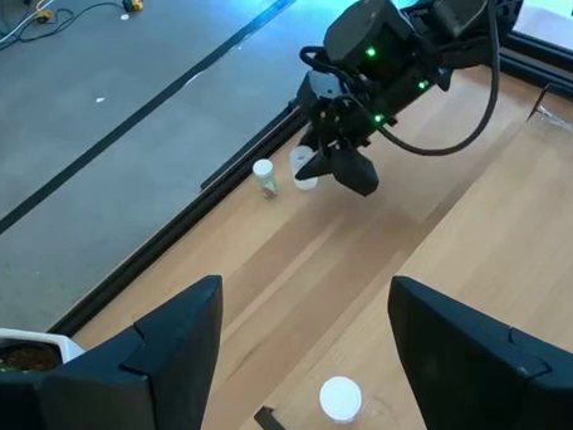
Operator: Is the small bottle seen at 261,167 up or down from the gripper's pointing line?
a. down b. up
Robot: a
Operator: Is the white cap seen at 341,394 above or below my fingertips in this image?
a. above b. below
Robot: b
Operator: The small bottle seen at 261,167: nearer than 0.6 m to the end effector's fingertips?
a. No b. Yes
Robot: b
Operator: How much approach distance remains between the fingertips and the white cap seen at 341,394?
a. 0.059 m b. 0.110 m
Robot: b
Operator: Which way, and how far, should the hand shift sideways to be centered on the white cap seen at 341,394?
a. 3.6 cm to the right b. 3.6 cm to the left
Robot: a
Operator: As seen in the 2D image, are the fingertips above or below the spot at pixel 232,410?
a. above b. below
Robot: a
